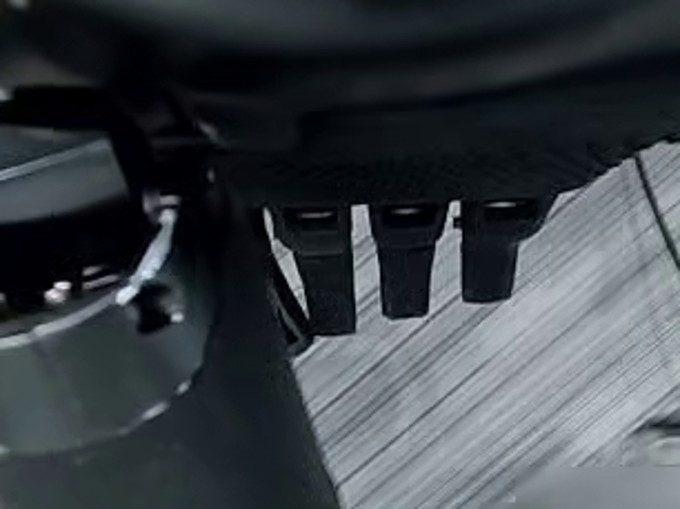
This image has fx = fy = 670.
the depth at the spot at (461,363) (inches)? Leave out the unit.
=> 22.5
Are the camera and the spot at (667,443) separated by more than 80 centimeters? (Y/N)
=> N
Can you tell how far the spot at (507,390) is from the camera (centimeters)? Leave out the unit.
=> 55.9
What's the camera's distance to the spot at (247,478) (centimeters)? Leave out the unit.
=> 6.3
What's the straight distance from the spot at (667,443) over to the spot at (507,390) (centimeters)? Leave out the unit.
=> 13.3
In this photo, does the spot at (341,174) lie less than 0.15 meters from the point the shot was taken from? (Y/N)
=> Y
